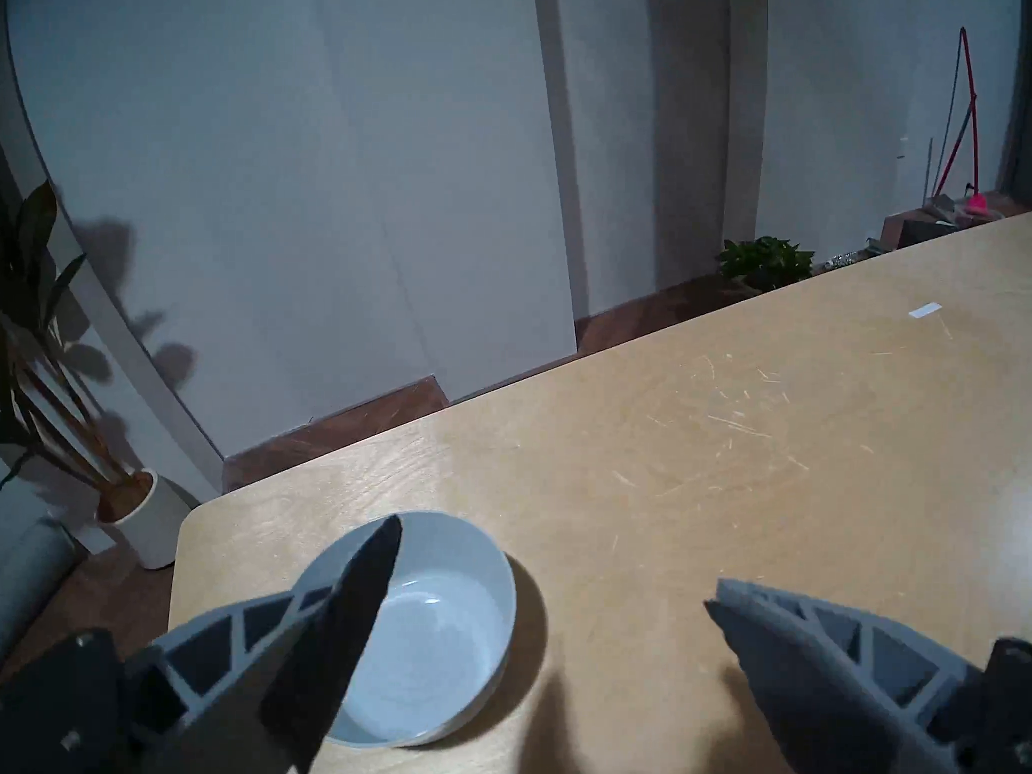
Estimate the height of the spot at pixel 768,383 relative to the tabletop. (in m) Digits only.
0.000
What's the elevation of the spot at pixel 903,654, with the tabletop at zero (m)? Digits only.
0.171
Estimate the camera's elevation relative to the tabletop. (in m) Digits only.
0.249
